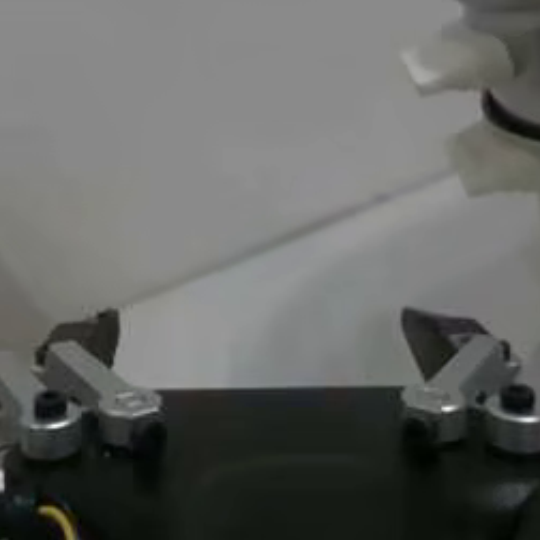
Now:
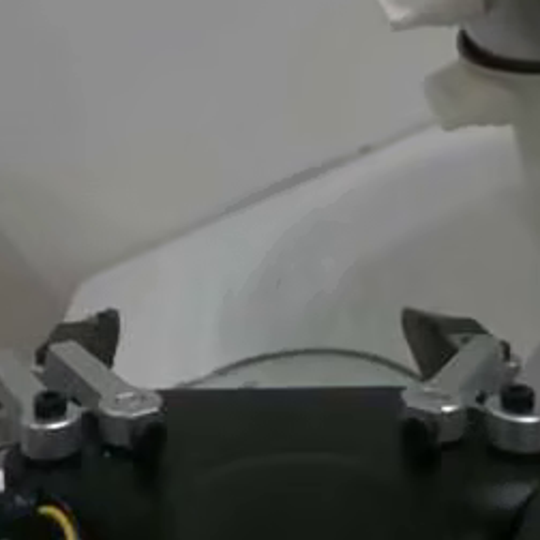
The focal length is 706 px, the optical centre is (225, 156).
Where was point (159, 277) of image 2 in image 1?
[168, 325]
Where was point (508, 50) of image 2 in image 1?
[537, 116]
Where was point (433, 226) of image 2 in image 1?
[451, 284]
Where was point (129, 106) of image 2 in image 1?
[143, 149]
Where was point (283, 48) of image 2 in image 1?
[300, 95]
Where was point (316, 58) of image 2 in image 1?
[332, 106]
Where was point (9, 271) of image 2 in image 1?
[16, 312]
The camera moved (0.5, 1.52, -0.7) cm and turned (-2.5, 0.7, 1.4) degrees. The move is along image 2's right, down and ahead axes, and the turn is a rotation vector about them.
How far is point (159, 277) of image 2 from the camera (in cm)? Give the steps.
Same point in image 1: (168, 325)
Lens distortion: small
Corrected for the turn = (168, 325) rotated by (2.5, -0.7, -1.4) degrees = (164, 294)
Disparity in y = 294 - 277 = 17 px
Pixels from centre = 294 - 156 = 138 px
Depth = (focal length · move down - pixels from centre · move ahead) / disparity = (706 · 1.52 - 138 · (-0.7)) / 17 = (1073.12 - (-96.6)) / 17 = 1169.72 / 17 = 68.8 cm
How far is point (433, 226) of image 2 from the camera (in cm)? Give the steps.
Same point in image 1: (451, 284)
Lens distortion: small
Corrected for the turn = (451, 284) rotated by (2.5, -0.7, -1.4) degrees = (443, 247)
Disparity in y = 247 - 226 = 21 px
Pixels from centre = 247 - 156 = 91 px
Depth = (focal length · move down - pixels from centre · move ahead) / disparity = (706 · 1.52 - 91 · (-0.7)) / 21 = (1073.12 - (-63.7)) / 21 = 1136.82 / 21 = 54.1 cm
